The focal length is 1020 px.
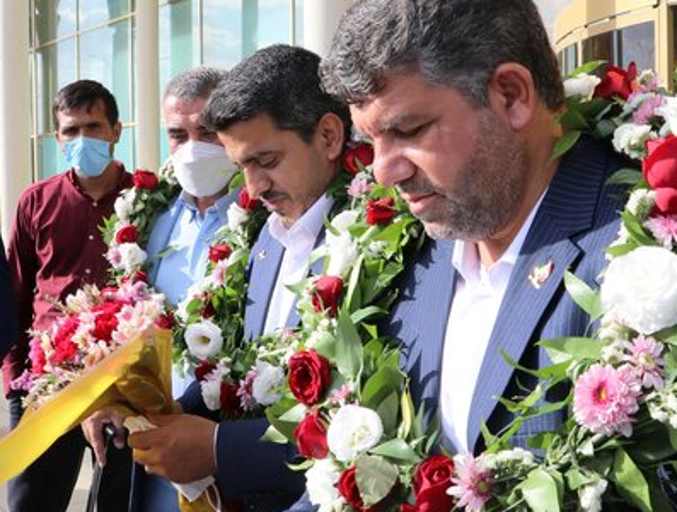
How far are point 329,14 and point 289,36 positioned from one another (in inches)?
270

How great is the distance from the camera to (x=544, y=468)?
1371 millimetres

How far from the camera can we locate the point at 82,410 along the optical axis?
2.11m

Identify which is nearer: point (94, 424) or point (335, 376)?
point (335, 376)

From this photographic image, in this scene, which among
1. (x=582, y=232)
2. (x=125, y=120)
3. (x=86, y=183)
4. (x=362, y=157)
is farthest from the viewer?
(x=125, y=120)

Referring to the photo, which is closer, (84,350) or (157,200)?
(84,350)

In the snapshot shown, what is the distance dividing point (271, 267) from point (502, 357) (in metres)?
1.16

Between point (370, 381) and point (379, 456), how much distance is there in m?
0.13

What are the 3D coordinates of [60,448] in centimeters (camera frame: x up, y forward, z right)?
(-73, 388, -106)

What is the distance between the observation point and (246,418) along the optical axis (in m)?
2.40

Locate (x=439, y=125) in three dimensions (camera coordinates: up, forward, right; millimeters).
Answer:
(190, 1474, 146)

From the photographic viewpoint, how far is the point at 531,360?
4.79ft

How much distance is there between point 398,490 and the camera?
1567mm

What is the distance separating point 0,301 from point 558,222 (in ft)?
7.34

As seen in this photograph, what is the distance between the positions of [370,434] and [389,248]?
42 cm

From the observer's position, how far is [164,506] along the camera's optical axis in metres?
2.89

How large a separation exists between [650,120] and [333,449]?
72cm

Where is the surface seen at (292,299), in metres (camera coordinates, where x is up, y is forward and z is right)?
(-0.11, 2.46, -0.11)

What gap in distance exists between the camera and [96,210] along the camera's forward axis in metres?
4.18

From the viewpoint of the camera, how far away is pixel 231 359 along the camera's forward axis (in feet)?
8.37

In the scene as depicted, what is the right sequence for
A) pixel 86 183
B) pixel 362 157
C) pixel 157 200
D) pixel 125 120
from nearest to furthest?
pixel 362 157 < pixel 157 200 < pixel 86 183 < pixel 125 120

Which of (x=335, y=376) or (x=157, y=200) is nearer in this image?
(x=335, y=376)

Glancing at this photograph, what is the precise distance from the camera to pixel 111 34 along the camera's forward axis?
18701 millimetres
